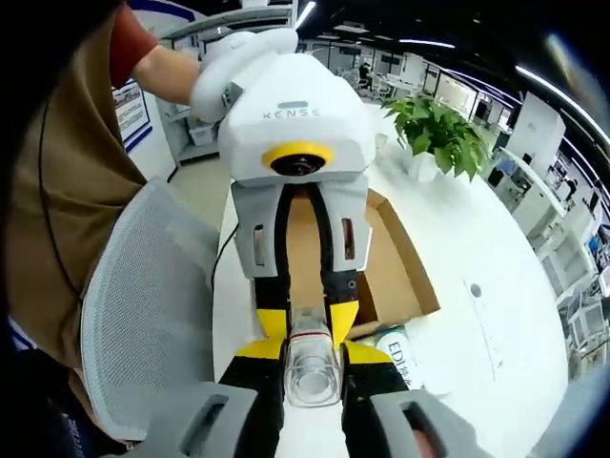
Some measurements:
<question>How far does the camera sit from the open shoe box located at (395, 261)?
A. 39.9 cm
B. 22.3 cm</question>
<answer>A.</answer>
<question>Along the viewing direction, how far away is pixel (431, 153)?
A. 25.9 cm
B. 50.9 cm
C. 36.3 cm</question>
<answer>B.</answer>
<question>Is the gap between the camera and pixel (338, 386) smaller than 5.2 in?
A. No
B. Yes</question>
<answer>B.</answer>
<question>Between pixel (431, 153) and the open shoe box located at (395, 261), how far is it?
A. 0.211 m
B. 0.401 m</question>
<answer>B.</answer>
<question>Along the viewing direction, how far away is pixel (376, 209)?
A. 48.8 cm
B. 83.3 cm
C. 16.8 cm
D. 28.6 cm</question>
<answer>A.</answer>
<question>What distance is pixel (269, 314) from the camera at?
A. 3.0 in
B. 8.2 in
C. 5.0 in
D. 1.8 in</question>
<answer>C.</answer>
